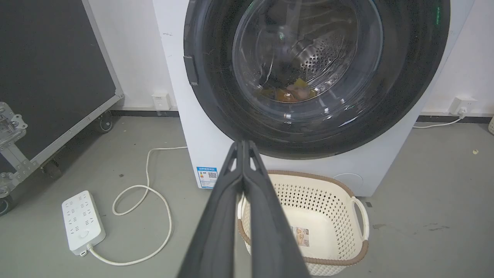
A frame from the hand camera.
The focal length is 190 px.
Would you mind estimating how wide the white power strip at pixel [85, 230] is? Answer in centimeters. ~10.8 cm
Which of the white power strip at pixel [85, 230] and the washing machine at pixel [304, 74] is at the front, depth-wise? the washing machine
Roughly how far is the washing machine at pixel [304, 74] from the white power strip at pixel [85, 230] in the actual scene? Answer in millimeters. ~812 mm
